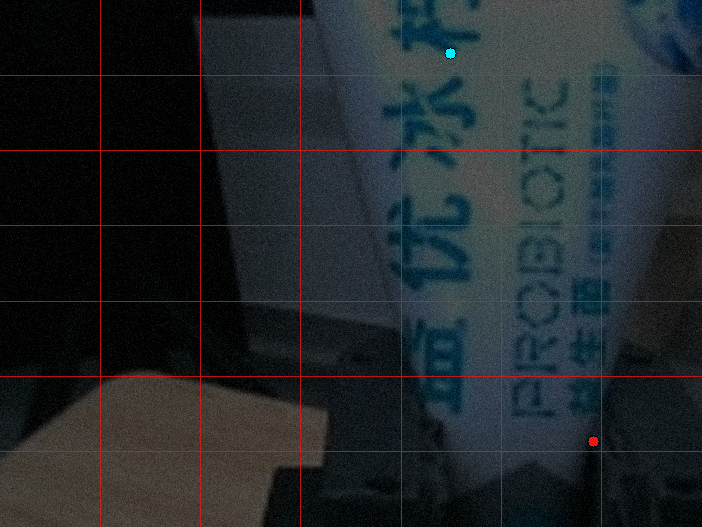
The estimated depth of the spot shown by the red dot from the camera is 0.088 metres.
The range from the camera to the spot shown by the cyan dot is 0.082 metres.
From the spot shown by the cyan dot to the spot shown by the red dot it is 0.036 metres.
